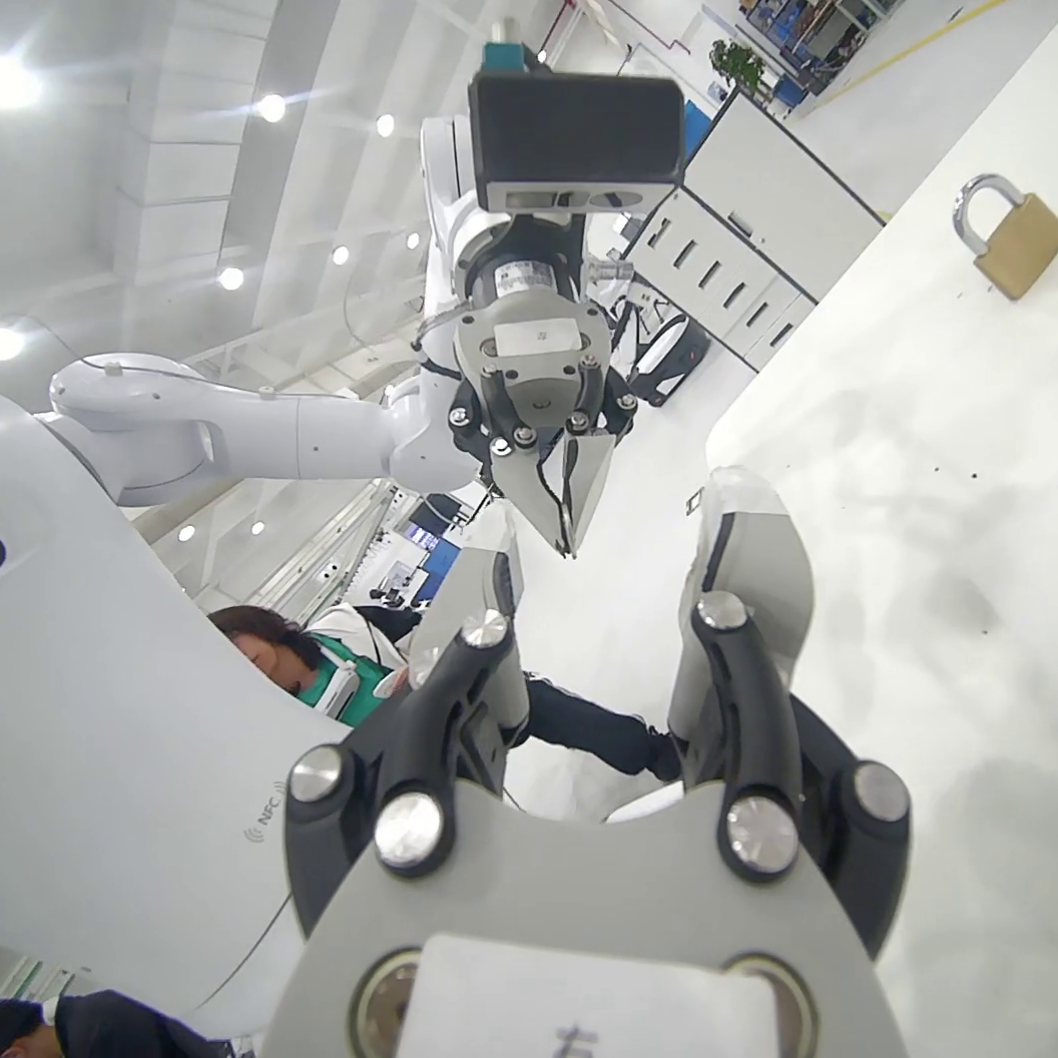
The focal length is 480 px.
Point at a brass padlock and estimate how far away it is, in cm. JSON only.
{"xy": [1015, 238], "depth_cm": 24.3}
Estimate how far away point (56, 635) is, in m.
0.260
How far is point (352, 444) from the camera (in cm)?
48.3
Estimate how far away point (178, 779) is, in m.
0.285
